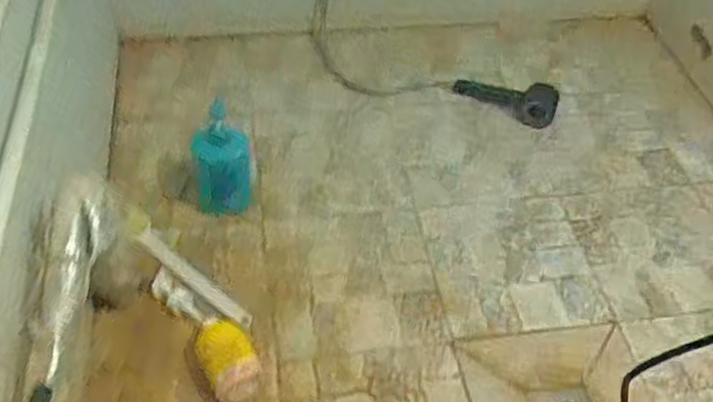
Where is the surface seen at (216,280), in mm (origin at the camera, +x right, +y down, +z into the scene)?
(-261, 148, 1282)

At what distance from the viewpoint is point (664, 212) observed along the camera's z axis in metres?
1.483

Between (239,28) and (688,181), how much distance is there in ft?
3.901

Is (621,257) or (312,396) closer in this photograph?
(312,396)

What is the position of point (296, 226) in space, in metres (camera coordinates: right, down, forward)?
(-0.119, 0.050, 1.371)

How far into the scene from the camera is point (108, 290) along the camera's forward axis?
1208mm

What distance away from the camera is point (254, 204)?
1.406m

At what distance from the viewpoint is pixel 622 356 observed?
4.007 ft

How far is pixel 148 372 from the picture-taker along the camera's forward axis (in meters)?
1.090

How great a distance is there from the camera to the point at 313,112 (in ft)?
5.773

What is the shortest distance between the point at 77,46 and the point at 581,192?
45.36 inches

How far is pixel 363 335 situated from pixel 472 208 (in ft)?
1.349

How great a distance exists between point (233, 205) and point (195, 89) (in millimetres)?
518

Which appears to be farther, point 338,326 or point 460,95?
point 460,95

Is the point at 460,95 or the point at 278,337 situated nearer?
the point at 278,337

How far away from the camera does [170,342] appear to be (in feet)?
3.663

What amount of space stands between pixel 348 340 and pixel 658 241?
70.0 centimetres

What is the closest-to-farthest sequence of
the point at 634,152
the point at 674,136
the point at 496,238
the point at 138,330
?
1. the point at 138,330
2. the point at 496,238
3. the point at 634,152
4. the point at 674,136

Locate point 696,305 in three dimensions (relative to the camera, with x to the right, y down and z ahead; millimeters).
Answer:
(651, 199, 1320)

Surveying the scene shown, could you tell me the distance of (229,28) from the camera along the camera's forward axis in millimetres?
1879

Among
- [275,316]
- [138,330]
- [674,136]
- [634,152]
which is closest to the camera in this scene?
[138,330]

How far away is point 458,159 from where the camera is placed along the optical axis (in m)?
1.708

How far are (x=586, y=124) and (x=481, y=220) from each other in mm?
433
